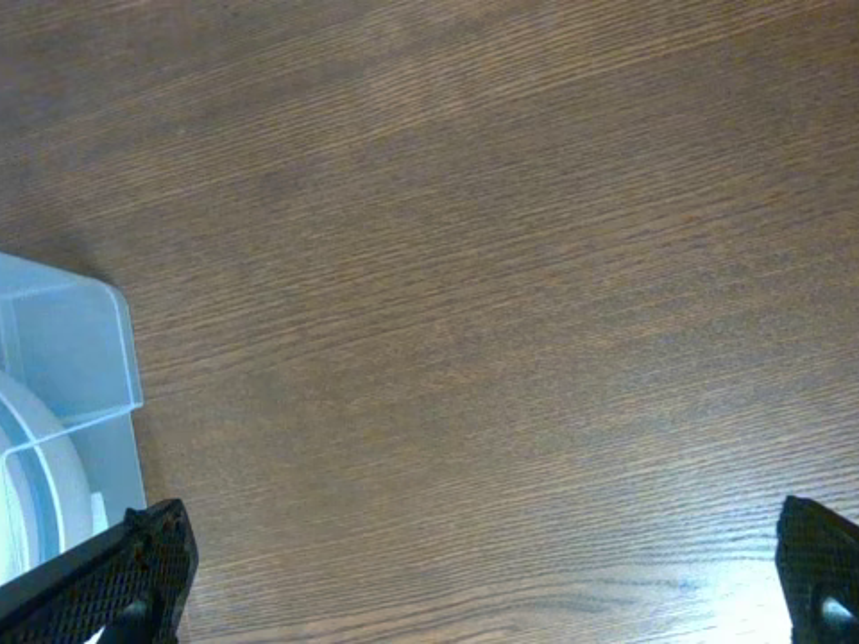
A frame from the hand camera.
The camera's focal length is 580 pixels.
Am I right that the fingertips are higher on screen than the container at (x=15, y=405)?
No.
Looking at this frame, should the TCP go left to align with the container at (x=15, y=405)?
Yes.
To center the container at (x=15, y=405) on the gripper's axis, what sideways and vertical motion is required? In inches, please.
Shift 8.7 inches left and 3.2 inches down.
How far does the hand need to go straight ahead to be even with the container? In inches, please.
Something like 6.4 inches.
